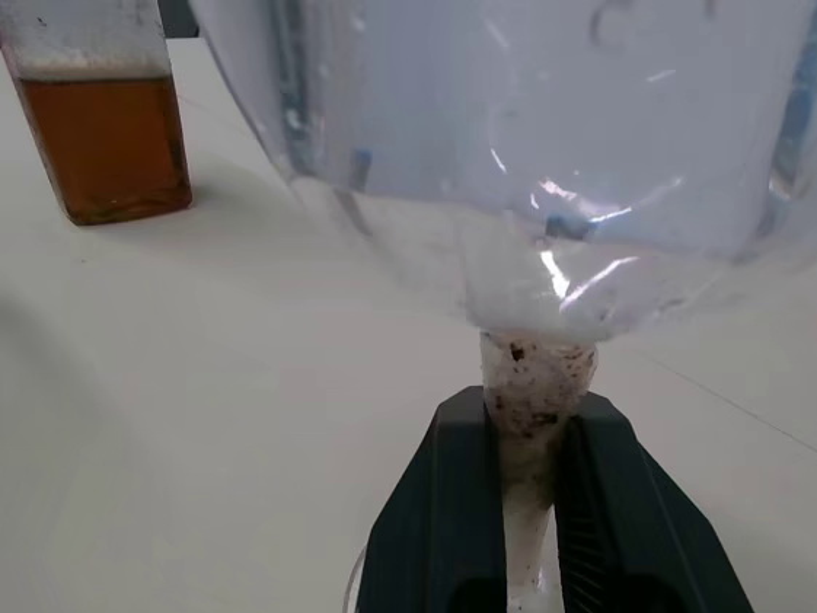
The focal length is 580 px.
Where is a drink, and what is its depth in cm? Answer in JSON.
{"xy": [108, 134], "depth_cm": 25.4}
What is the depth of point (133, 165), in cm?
26.4
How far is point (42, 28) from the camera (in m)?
0.228
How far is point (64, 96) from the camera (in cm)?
24.0
